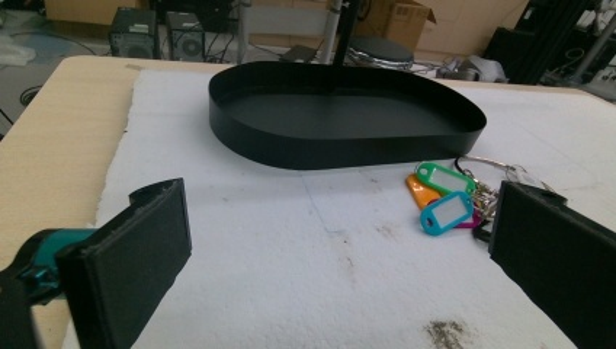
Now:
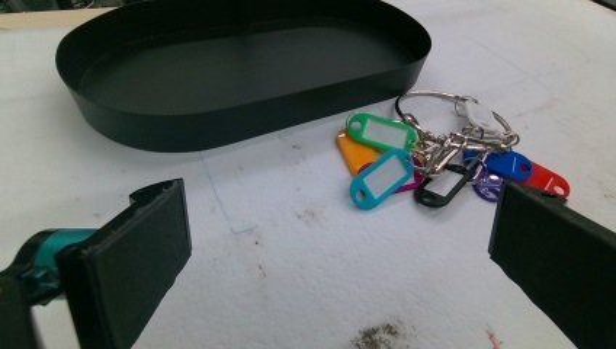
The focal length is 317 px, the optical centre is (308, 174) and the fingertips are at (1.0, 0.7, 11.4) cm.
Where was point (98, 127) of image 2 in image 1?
[223, 139]
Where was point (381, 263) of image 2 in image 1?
[446, 277]
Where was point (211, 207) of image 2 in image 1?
[309, 210]
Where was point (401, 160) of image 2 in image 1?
[463, 201]
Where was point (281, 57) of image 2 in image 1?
[358, 114]
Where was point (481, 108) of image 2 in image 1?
[531, 176]
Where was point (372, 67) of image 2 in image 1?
[433, 131]
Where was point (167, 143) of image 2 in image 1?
[273, 157]
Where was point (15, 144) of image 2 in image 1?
[167, 143]
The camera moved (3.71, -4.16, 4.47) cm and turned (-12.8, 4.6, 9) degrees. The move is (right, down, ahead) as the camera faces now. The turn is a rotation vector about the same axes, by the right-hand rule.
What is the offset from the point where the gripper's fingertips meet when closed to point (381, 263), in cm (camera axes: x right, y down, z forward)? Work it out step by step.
In image 1: (446, 277)
Lens distortion: small
Without the rotation = (446, 277) rotated by (12.8, -4.6, -9) degrees = (420, 182)
Parallax in y = 182 - 263 = -81 px
Pixels from centre = 182 - 174 = 8 px
Depth = (focal length * move down - pixels from centre * move ahead) / parallax = (317 * (-4.16) - 8 * 4.47) / (-81) = (-1318.72 - 35.76) / (-81) = -1354.48 / (-81) = 16.7 cm
Right of the camera = (x - centre x) * depth / focal length = (381 - 308) * 16.7 / 317 = 3.8 cm
Down from the camera = (y - centre y) * depth / focal length = (263 - 174) * 16.7 / 317 = 4.7 cm
Offset = (right, down, depth) - fingertips = (3.8, 4.7, 16.7) - (1.0, 0.7, 11.4) = (2.8, 4.0, 5.3) cm
Between the fingers? no
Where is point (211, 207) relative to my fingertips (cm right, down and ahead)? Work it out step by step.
In image 1: (309, 210)
Lens distortion: small
Without the rotation = (309, 210) rotated by (12.8, -4.6, -9) degrees = (284, 141)
Parallax in x = 284 - 211 = 73 px
Pixels from centre = 284 - 308 = -24 px
Depth = (focal length * move right - pixels from centre * move ahead) / parallax = (317 * 3.71 - (-24) * 4.47) / 73 = (1176.07 - (-107.28)) / 73 = 1283.35 / 73 = 17.6 cm
Right of the camera = (x - centre x) * depth / focal length = (211 - 308) * 17.6 / 317 = -5.4 cm
Down from the camera = (y - centre y) * depth / focal length = (207 - 174) * 17.6 / 317 = 1.8 cm
Offset = (right, down, depth) - fingertips = (-5.4, 1.8, 17.6) - (1.0, 0.7, 11.4) = (-6.4, 1.1, 6.2) cm
Between the fingers? no
